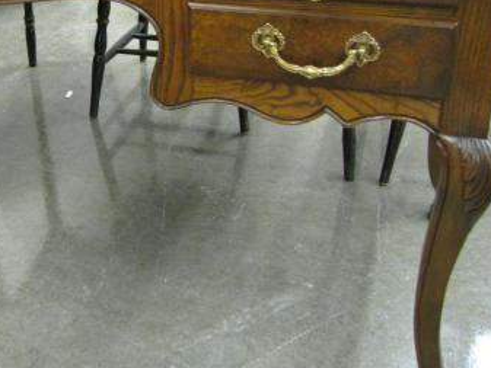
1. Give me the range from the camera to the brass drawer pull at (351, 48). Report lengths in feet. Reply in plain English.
The picture puts the brass drawer pull at (351, 48) at a depth of 5.3 ft.
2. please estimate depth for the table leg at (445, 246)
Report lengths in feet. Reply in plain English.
Measured from the camera, the table leg at (445, 246) is 5.5 ft away.
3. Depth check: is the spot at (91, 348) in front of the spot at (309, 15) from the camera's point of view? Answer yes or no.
No.
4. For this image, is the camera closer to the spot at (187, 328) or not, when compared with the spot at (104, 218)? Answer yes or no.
Yes.
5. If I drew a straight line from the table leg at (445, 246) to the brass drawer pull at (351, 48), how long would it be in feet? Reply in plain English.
In the real scene, the table leg at (445, 246) and the brass drawer pull at (351, 48) are separated by 1.1 ft, point to point.
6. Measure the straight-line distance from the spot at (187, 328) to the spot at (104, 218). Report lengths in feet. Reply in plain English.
The Euclidean distance from the spot at (187, 328) to the spot at (104, 218) measures 1.4 ft.
